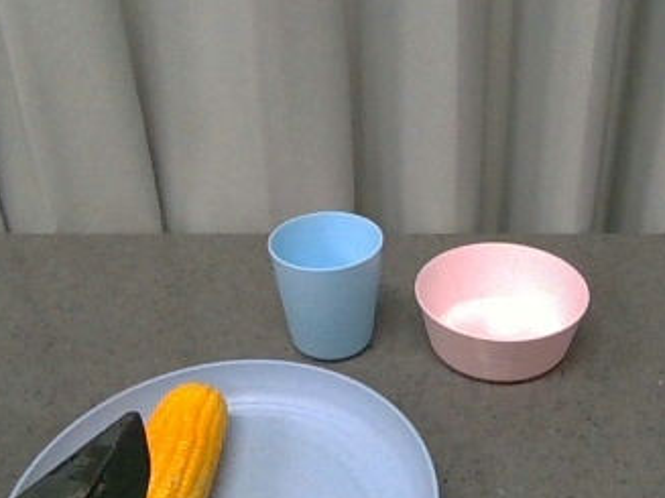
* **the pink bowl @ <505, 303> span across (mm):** 112
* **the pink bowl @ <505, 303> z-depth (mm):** 606
